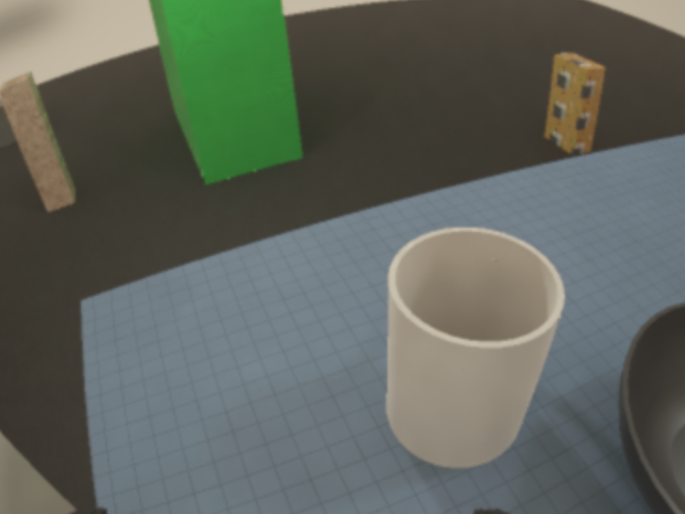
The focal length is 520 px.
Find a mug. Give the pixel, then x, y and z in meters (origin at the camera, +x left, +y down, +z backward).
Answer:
[454,377], at (-0.049, 0.051, -0.217)

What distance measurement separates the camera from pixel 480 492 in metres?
0.251

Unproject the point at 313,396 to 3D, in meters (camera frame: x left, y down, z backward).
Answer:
(0.018, 0.085, -0.309)

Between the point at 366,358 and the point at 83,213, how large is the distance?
5.984 feet

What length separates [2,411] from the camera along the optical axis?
110.2cm

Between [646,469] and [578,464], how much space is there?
0.067 m

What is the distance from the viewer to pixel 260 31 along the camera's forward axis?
164.0 cm

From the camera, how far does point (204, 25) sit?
155.1 centimetres

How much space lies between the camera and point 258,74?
5.669 feet

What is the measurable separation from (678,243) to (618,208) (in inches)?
2.75

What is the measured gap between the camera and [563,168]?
51.6 cm

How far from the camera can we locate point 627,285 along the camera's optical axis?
1.220 feet

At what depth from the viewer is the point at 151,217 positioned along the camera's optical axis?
1.749 meters

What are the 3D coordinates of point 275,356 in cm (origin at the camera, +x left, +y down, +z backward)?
(4.4, 6.6, -33.6)
